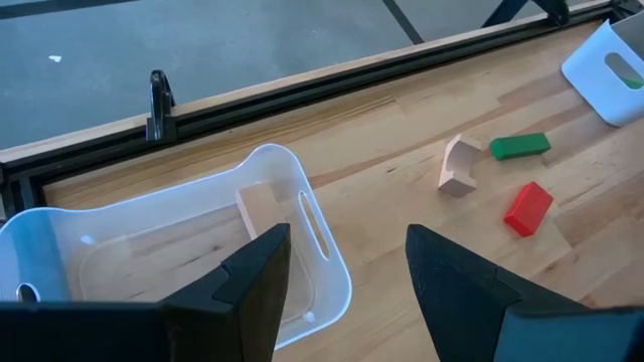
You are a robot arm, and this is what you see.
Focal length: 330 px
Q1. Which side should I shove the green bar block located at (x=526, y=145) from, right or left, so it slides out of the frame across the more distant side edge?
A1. Right.

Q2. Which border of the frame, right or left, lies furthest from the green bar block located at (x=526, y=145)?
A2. Left.

